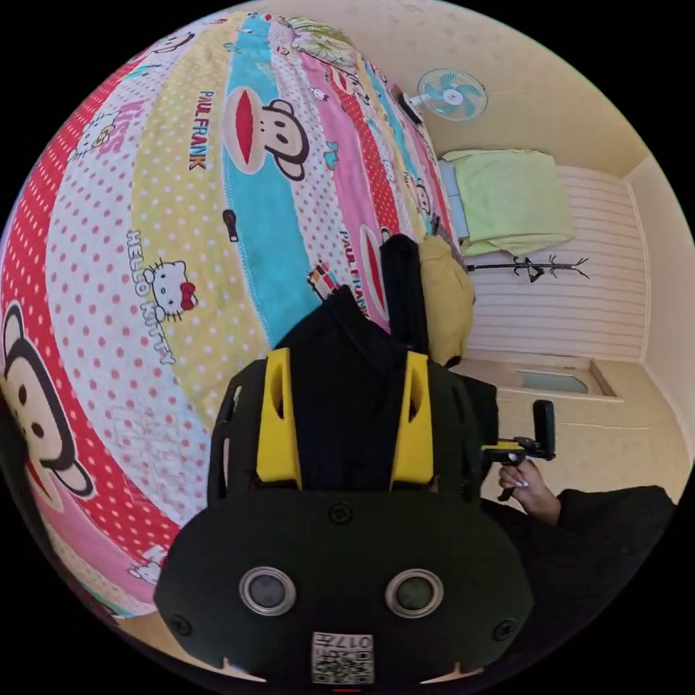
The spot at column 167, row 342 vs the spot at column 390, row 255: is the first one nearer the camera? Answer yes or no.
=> yes
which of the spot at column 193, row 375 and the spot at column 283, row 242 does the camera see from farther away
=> the spot at column 283, row 242
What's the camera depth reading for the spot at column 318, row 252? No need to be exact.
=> approximately 11 inches
